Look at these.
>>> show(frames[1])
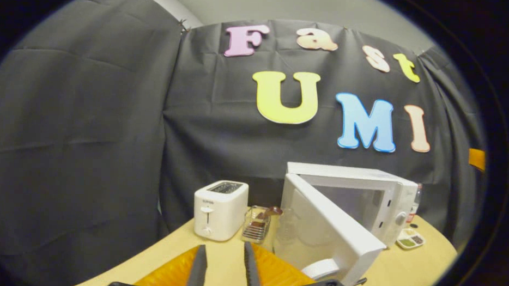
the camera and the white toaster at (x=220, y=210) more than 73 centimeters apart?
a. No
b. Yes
a
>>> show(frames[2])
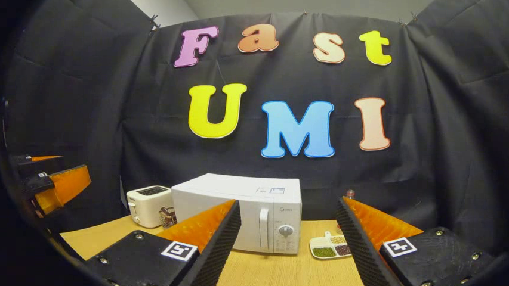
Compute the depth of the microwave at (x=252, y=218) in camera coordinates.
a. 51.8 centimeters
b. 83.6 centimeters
a
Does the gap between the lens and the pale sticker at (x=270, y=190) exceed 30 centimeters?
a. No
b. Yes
b
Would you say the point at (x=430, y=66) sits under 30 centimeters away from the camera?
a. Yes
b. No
b
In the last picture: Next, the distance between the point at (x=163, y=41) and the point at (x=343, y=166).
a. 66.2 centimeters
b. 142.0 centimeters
b
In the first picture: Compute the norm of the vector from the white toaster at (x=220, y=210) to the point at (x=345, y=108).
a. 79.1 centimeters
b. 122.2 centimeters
a
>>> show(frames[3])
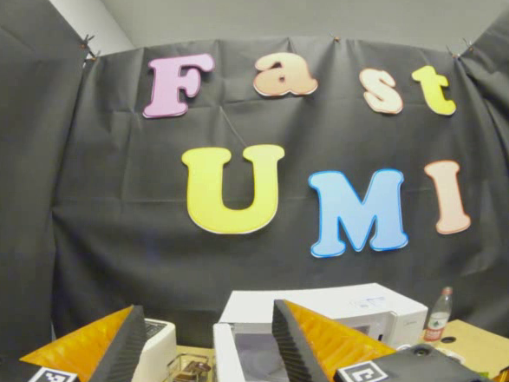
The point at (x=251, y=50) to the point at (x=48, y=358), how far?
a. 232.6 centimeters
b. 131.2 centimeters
b
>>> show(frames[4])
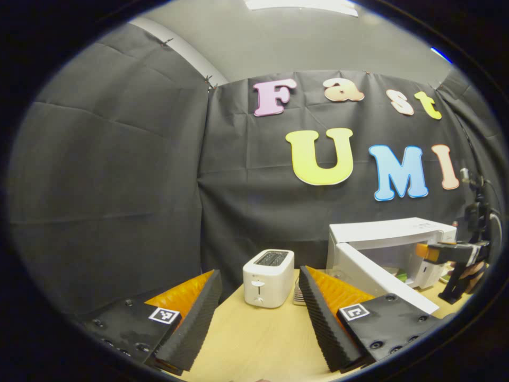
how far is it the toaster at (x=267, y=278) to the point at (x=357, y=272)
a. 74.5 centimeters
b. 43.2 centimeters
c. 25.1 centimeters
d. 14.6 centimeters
c
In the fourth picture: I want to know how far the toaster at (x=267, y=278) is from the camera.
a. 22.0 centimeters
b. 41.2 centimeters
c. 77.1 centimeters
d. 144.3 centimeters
b
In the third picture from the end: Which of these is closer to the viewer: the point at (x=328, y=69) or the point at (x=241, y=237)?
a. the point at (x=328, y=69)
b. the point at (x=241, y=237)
b
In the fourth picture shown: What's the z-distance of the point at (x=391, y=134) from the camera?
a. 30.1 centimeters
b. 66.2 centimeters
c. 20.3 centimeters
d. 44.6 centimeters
b
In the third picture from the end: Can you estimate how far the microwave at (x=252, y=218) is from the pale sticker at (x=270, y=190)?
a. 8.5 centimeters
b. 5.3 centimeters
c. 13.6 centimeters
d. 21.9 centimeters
c
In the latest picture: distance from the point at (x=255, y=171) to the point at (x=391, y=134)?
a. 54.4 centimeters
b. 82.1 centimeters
b
